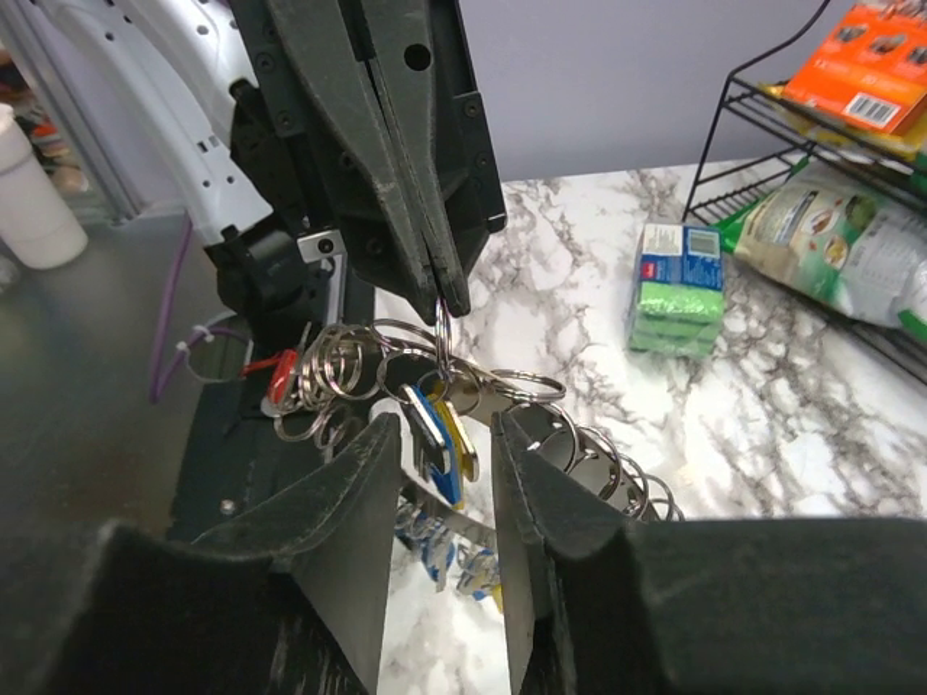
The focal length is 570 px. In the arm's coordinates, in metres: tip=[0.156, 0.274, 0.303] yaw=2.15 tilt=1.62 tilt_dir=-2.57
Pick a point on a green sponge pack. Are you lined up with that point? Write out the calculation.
Green sponge pack: at (677, 304)
Where the gripper would land if lowered straight down: (471, 691)
Offset right in the image: about 0.186 m
Offset up in the image: about 0.280 m
Image right, in the arm's axes = (cos(yaw), sin(yaw)) = (cos(2.15), sin(2.15)) = (-0.547, 0.837)
Image up, in the arm's axes = (-sin(yaw), cos(yaw)) = (-0.837, -0.547)
Move = offset right * image right + offset up * image up = 0.186 * (-0.547, 0.837) + 0.280 * (-0.837, -0.547) = (-0.336, 0.003) m
Target = tip + move = (0.156, 0.274) + (-0.336, 0.003) = (-0.180, 0.277) m
Distance to move = sqrt((-0.336)^2 + 0.003^2) = 0.336 m
Lined up (within 0.02 m)? 0.336 >= 0.02, so no
